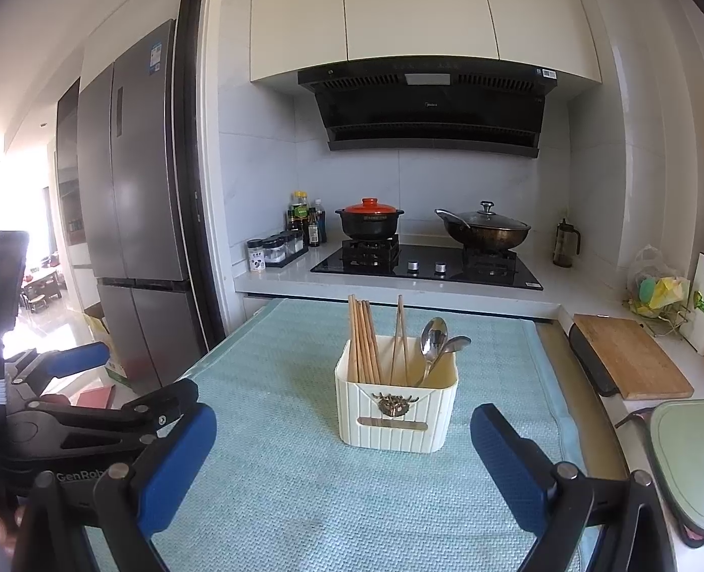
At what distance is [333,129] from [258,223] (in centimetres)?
50.3

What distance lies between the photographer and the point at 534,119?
2.955 feet

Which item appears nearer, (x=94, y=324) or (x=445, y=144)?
(x=445, y=144)

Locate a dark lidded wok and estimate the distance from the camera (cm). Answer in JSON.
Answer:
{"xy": [486, 228], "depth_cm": 89.2}

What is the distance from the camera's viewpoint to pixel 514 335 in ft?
2.287

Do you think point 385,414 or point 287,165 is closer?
point 385,414

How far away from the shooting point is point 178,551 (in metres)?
0.225

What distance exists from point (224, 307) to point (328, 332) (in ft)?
1.442

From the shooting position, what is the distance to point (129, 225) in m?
1.024

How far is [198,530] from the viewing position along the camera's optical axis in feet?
0.859

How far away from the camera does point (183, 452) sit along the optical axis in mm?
82

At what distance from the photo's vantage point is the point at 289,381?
576mm

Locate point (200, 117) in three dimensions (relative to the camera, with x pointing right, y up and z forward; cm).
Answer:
(-45.3, 52.7, 76.6)

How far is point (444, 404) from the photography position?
362 millimetres

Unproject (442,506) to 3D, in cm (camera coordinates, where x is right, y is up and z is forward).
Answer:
(11.8, -27.5, 30.8)

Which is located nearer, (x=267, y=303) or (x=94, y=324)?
(x=267, y=303)

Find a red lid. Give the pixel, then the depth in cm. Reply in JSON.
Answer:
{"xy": [369, 207], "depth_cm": 108.8}

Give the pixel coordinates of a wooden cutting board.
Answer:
[630, 357]

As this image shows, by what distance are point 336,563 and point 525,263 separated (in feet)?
3.820

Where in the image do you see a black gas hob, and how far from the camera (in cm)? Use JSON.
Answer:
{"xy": [428, 266], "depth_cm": 102.9}

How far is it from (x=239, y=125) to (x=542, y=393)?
3.839 ft
